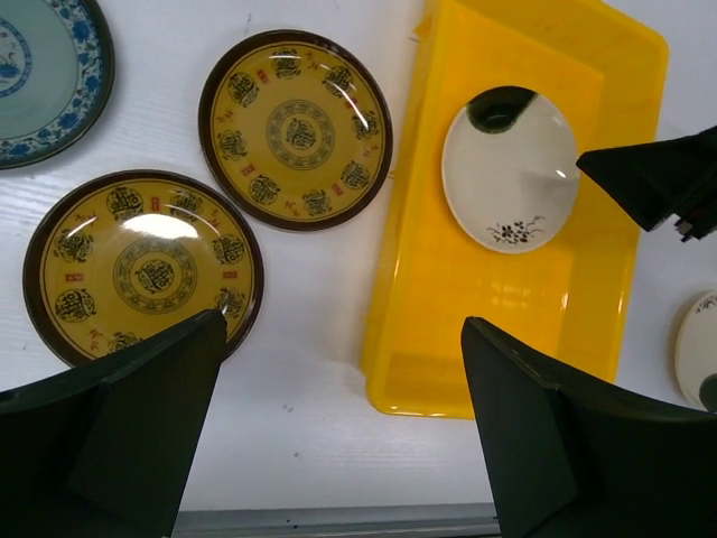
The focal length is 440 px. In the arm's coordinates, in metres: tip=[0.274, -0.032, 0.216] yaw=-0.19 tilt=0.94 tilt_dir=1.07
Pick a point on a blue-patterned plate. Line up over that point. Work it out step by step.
Blue-patterned plate: at (56, 42)
Where the gripper would land: (252, 294)
Gap right in the image ≈ -0.126 m
Gap up in the image ≈ 0.165 m
Image right, in the arm's axes = (cos(yaw), sin(yaw)) = (cos(-0.19), sin(-0.19)) = (0.982, -0.189)
Image up, in the arm's axes = (-sin(yaw), cos(yaw)) = (0.189, 0.982)
Move = gap right * image right + gap up * image up = -0.126 * (0.982, -0.189) + 0.165 * (0.189, 0.982) = (-0.093, 0.186) m
Goal = tip + move = (0.274, -0.032) + (-0.093, 0.186) = (0.181, 0.154) m
Distance to move = sqrt((-0.093)^2 + 0.186^2) = 0.208 m
Lined up before moving (within 0.02 m)? 0.208 >= 0.02, so no
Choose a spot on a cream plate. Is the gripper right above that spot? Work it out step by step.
Cream plate: at (511, 179)
Where the gripper would land: (252, 294)
Gap right in the image ≈ 0.242 m
Gap up in the image ≈ 0.106 m
Image right, in the arm's axes = (cos(yaw), sin(yaw)) = (cos(-0.19), sin(-0.19)) = (0.982, -0.189)
Image up, in the arm's axes = (-sin(yaw), cos(yaw)) = (0.189, 0.982)
Move = gap right * image right + gap up * image up = 0.242 * (0.982, -0.189) + 0.106 * (0.189, 0.982) = (0.258, 0.058) m
Goal = tip + move = (0.274, -0.032) + (0.258, 0.058) = (0.532, 0.026) m
Distance to move = sqrt(0.258^2 + 0.058^2) = 0.264 m
Lined up (within 0.02 m)? 0.264 >= 0.02, so no
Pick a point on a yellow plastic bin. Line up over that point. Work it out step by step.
Yellow plastic bin: at (578, 53)
Where the gripper would land: (252, 294)
Gap right in the image ≈ 0.319 m
Gap up in the image ≈ 0.237 m
Image right, in the arm's axes = (cos(yaw), sin(yaw)) = (cos(-0.19), sin(-0.19)) = (0.982, -0.189)
Image up, in the arm's axes = (-sin(yaw), cos(yaw)) = (0.189, 0.982)
Move = gap right * image right + gap up * image up = 0.319 * (0.982, -0.189) + 0.237 * (0.189, 0.982) = (0.358, 0.172) m
Goal = tip + move = (0.274, -0.032) + (0.358, 0.172) = (0.632, 0.140) m
Distance to move = sqrt(0.358^2 + 0.172^2) = 0.397 m
Lined up before moving (within 0.02 m)? 0.397 >= 0.02, so no
